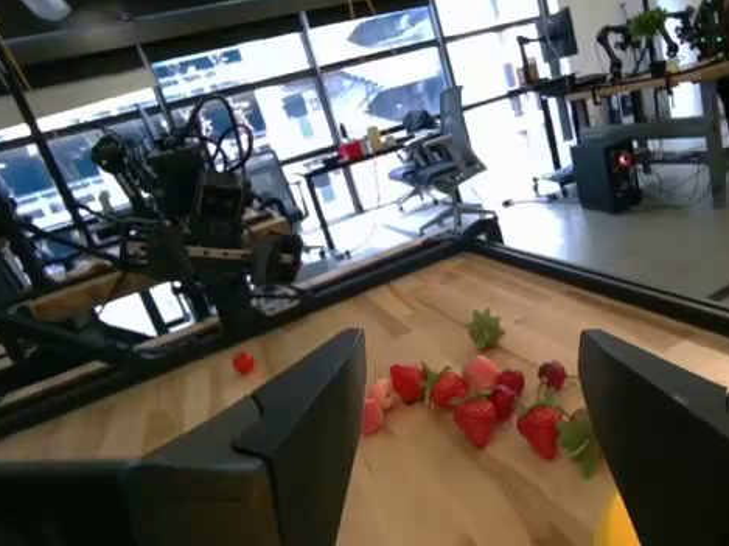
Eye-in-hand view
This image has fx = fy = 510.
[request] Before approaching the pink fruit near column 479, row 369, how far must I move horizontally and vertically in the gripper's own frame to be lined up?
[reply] 2.5 centimeters right / 18.3 centimeters down
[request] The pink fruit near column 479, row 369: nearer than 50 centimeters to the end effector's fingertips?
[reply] Yep
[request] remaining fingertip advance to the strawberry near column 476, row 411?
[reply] Approximately 21.7 centimeters
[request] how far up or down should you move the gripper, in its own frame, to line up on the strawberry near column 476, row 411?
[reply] 17.9 centimeters down
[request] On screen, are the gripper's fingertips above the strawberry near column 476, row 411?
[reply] Yep
